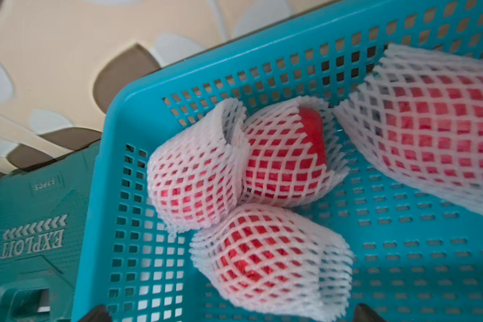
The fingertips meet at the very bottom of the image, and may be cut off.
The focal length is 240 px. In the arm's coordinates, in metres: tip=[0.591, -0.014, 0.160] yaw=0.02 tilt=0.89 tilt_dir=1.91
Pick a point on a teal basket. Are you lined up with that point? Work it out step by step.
Teal basket: pixel (212, 65)
Where the gripper would land, going straight down: (268, 305)
Error right in the picture ≈ -0.026 m
Error up in the picture ≈ 0.160 m
Picture right, in the arm's axes = (cos(yaw), sin(yaw)) = (cos(0.02), sin(0.02)) = (1.000, 0.020)
Picture up, in the arm's axes = (-sin(yaw), cos(yaw)) = (-0.020, 1.000)
Move = error right × picture right + error up × picture up = -0.026 × (1.000, 0.020) + 0.160 × (-0.020, 1.000) = (-0.029, 0.159) m
New position = tip + move = (0.591, -0.014) + (-0.029, 0.159) = (0.562, 0.145) m
Length of the move = √((-0.029)² + 0.159²) = 0.162 m
Lined up (within 0.02 m)? 0.162 ≥ 0.02, so no
